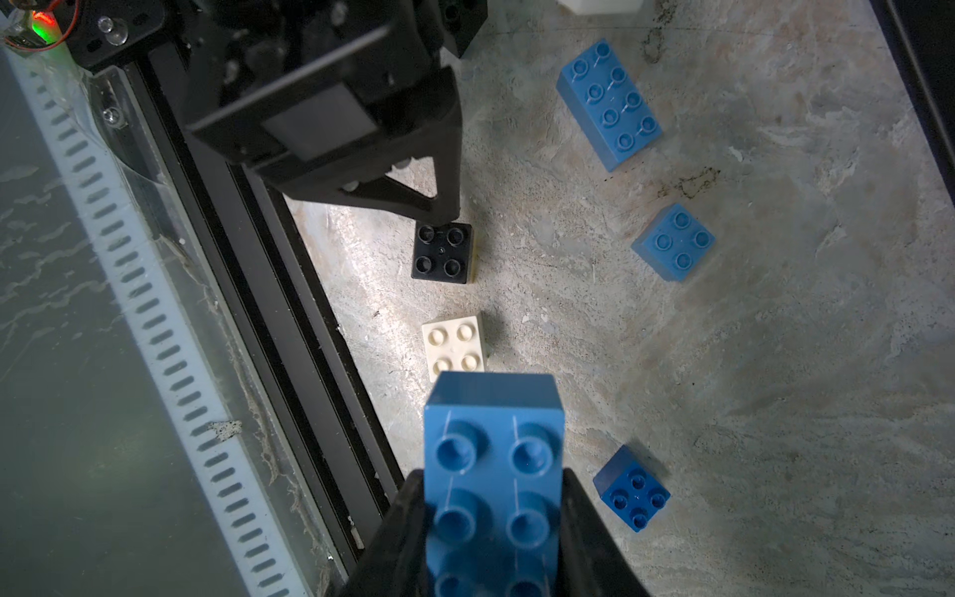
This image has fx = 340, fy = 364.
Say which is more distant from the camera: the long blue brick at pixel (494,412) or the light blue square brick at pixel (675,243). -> The light blue square brick
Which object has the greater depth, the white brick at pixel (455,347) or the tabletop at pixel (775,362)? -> The tabletop
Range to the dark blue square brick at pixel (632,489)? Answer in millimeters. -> About 210 millimetres
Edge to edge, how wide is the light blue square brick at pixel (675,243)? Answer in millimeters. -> About 35 millimetres
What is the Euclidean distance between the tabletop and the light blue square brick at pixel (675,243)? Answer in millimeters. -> About 107 millimetres
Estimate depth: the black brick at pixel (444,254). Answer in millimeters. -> About 201 millimetres
